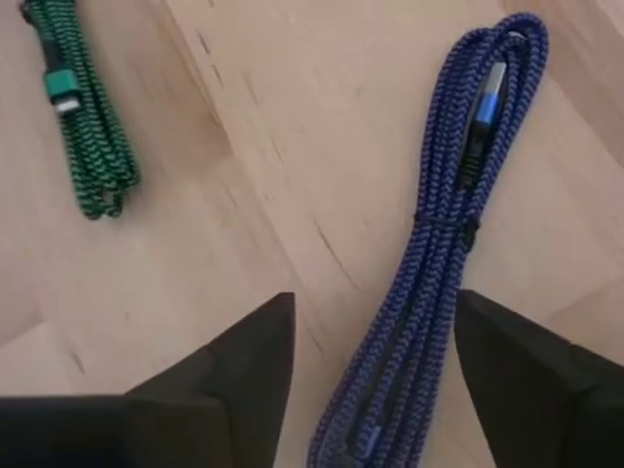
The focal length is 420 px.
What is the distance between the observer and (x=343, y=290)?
0.477 feet

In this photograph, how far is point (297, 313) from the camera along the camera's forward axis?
14.7cm

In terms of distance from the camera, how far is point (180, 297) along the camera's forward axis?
15.6cm

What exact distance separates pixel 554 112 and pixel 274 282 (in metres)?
0.11

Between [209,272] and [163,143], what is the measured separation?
54 millimetres

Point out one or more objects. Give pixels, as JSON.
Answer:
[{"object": "blue-purple braided USB cable", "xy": [453, 222]}]

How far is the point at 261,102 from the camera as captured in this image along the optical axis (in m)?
0.16

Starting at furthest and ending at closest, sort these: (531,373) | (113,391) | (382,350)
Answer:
1. (113,391)
2. (382,350)
3. (531,373)

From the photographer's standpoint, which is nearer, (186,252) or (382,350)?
(382,350)

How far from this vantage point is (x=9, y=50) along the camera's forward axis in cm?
18.7

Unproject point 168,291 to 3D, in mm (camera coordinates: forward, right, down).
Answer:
(158, -52, 21)

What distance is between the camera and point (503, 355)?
79 millimetres

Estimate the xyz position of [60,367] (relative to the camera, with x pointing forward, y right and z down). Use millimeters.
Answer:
(161, -93, 50)

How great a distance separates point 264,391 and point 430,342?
7.6cm

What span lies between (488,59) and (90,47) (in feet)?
0.52

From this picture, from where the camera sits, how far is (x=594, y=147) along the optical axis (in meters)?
0.14

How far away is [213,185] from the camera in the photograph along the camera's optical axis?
160 mm

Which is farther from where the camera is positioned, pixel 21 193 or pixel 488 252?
pixel 21 193
